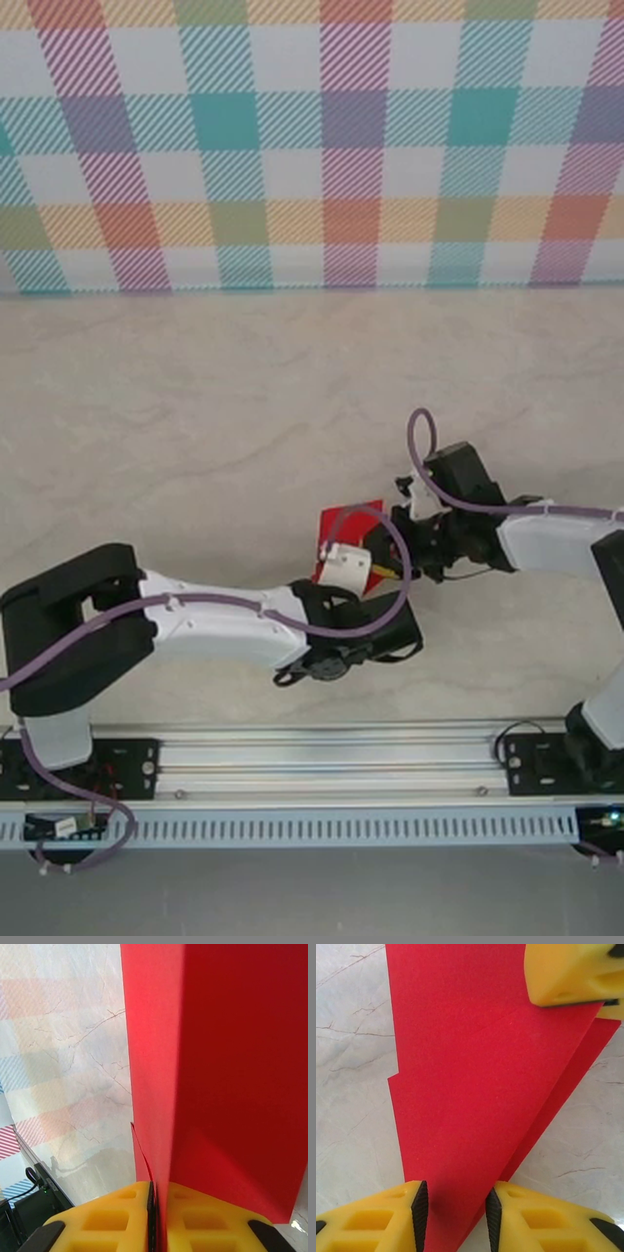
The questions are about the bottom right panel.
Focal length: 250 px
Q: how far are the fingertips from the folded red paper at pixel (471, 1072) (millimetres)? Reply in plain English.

The distance separating the folded red paper at pixel (471, 1072) from the fingertips is 47mm.

